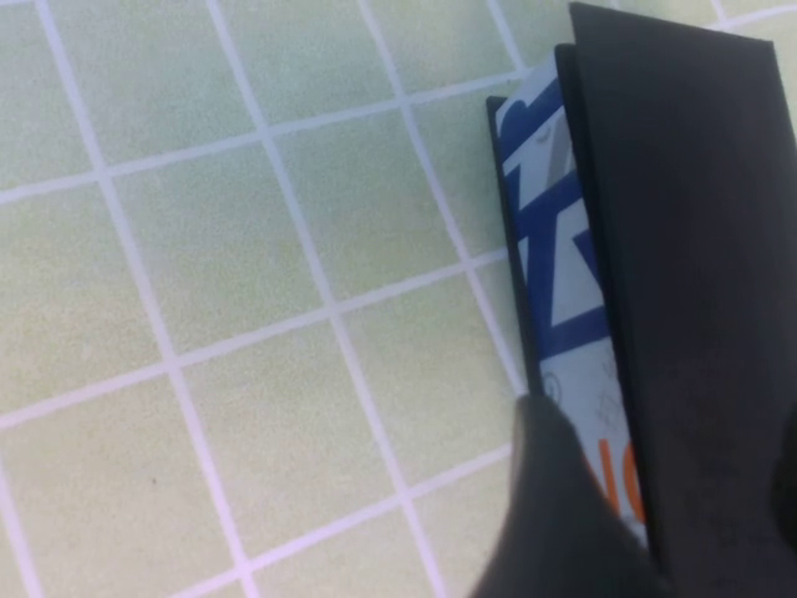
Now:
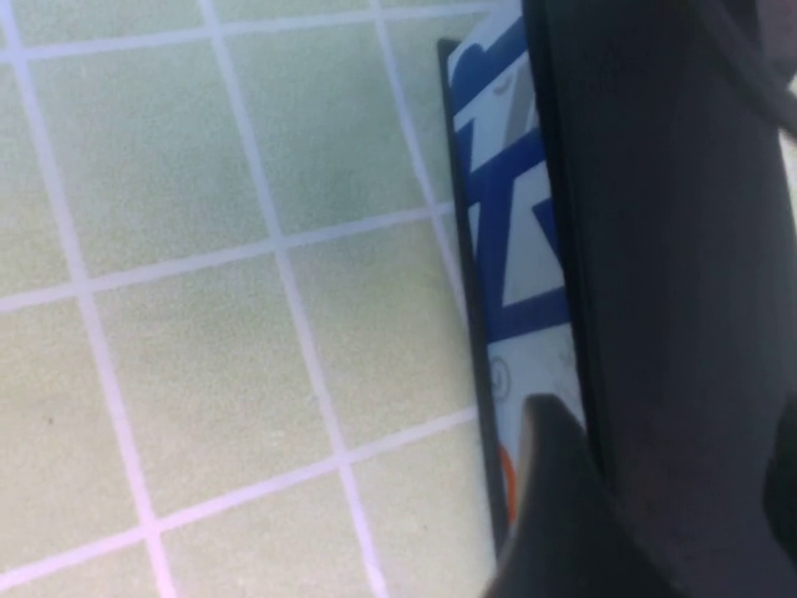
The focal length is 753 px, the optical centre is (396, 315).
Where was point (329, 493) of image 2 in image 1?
[395, 528]
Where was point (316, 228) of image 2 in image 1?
[364, 293]
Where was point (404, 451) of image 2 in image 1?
[459, 485]
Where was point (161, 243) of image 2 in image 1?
[233, 320]
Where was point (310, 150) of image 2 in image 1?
[353, 225]
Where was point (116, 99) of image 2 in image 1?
[187, 201]
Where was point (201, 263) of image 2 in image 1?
[268, 334]
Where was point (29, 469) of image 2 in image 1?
[139, 523]
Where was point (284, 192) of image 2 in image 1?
[334, 265]
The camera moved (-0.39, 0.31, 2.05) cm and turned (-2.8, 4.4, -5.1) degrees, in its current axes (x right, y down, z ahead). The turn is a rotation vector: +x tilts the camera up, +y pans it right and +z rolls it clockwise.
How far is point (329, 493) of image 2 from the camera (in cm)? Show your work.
Same point in image 1: (395, 528)
Lens distortion: small
Without the rotation = (395, 528) rotated by (2.8, -4.4, 5.1) degrees = (320, 486)
Disparity in x = 320 − 329 = -9 px, too small to triangulate
Depth by eye ≈ 15.3 cm
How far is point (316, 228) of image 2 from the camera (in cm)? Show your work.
Same point in image 1: (364, 293)
Lens distortion: small
Without the rotation = (364, 293) rotated by (2.8, -4.4, 5.1) degrees = (309, 250)
Disparity in y = 250 − 228 = 22 px
Pixels from centre = 250 − 315 = -65 px
Depth = (focal length × move down − pixels from centre × move ahead) / disparity = (753 × 0.31 − (-65) × 2.05) / 22 = (233.43 − (-133.25)) / 22 = 366.68 / 22 = 16.7 cm
